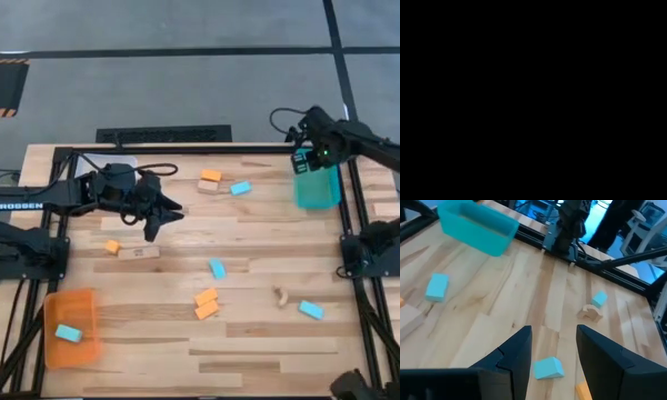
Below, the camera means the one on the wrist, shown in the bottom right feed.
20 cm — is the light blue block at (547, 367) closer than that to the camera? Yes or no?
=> No.
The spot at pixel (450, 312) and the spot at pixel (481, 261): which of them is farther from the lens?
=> The spot at pixel (481, 261).
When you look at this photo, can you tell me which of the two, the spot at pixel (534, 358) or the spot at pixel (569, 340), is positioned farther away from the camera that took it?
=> The spot at pixel (569, 340).
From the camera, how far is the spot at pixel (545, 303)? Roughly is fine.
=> About 45 cm.
